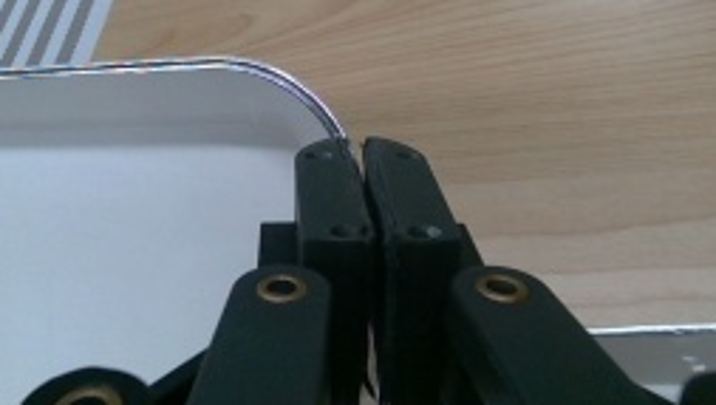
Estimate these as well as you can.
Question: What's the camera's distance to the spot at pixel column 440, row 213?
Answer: 3.3in

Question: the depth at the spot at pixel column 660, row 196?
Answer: 7.2in

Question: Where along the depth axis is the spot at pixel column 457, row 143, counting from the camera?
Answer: 8.3in

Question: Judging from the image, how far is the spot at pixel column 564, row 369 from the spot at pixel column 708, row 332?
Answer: 4.8in

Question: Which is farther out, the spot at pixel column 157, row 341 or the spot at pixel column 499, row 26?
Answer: the spot at pixel column 499, row 26

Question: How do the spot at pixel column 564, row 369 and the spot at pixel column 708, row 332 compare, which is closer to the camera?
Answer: the spot at pixel column 564, row 369

